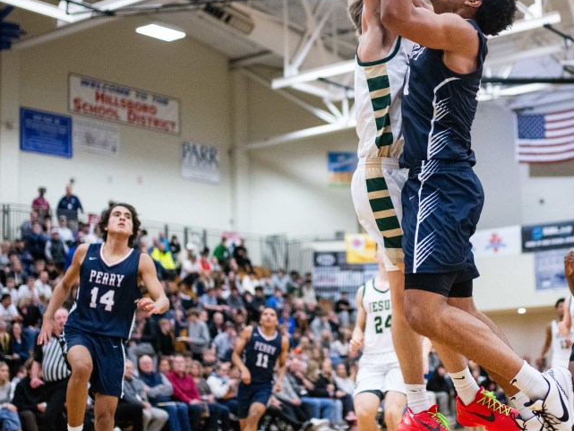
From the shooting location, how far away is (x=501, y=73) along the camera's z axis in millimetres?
24262

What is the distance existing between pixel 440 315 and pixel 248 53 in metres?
25.6

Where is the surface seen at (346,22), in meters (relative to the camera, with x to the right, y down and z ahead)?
(1.67, -5.37, 26.24)

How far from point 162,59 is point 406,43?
76.2 ft

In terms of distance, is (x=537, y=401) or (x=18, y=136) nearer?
(x=537, y=401)

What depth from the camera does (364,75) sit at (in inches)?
179

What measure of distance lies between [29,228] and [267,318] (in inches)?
392

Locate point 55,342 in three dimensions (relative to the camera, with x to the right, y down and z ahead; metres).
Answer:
(-2.82, 1.56, 11.92)

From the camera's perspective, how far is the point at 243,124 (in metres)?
29.8

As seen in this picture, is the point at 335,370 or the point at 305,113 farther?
the point at 305,113

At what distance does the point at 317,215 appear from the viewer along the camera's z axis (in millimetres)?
30939

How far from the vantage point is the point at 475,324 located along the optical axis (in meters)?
4.23

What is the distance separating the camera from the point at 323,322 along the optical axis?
2231cm

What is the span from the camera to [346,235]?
28994mm

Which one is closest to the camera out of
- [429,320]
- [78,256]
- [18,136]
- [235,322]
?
[429,320]

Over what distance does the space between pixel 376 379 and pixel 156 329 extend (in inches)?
380

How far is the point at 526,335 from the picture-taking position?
1196 inches

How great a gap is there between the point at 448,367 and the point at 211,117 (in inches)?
973

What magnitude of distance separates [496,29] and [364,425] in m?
4.09

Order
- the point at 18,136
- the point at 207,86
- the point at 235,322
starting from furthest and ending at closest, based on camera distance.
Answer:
1. the point at 207,86
2. the point at 18,136
3. the point at 235,322

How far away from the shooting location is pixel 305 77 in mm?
22112

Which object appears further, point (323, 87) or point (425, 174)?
point (323, 87)

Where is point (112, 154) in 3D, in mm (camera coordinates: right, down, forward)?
(-4638, -1630, 25729)
